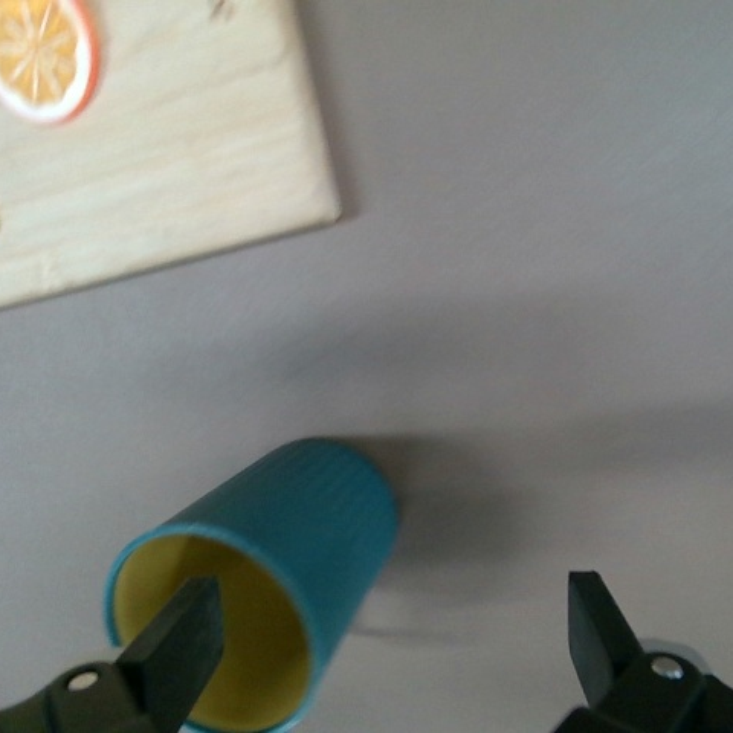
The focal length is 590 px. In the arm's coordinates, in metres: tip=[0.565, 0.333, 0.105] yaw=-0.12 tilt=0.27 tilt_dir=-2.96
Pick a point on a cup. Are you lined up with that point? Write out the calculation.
Cup: at (297, 533)
Where the gripper would land: (467, 459)
Error right in the image ≈ -0.042 m
Error up in the image ≈ -0.001 m
Image right, in the arm's axes = (cos(yaw), sin(yaw)) = (cos(-0.12), sin(-0.12)) = (0.993, -0.120)
Image up, in the arm's axes = (-sin(yaw), cos(yaw)) = (0.120, 0.993)
Move = error right × image right + error up × image up = -0.042 × (0.993, -0.120) + (-0.001) × (0.120, 0.993) = (-0.042, 0.004) m
Target = tip + move = (0.565, 0.333) + (-0.042, 0.004) = (0.523, 0.337) m
Distance to move = √((-0.042)² + 0.004²) = 0.042 m
Lined up (within 0.02 m)? 0.042 ≥ 0.02, so no
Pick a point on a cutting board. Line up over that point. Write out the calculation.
Cutting board: at (194, 156)
Where the gripper would land: (467, 459)
Error right in the image ≈ -0.118 m
Error up in the image ≈ 0.132 m
Image right, in the arm's axes = (cos(yaw), sin(yaw)) = (cos(-0.12), sin(-0.12)) = (0.993, -0.120)
Image up, in the arm's axes = (-sin(yaw), cos(yaw)) = (0.120, 0.993)
Move = error right × image right + error up × image up = -0.118 × (0.993, -0.120) + 0.132 × (0.120, 0.993) = (-0.101, 0.145) m
Target = tip + move = (0.565, 0.333) + (-0.101, 0.145) = (0.464, 0.478) m
Distance to move = √((-0.101)² + 0.145²) = 0.177 m
Lined up before moving (within 0.02 m)? 0.177 ≥ 0.02, so no
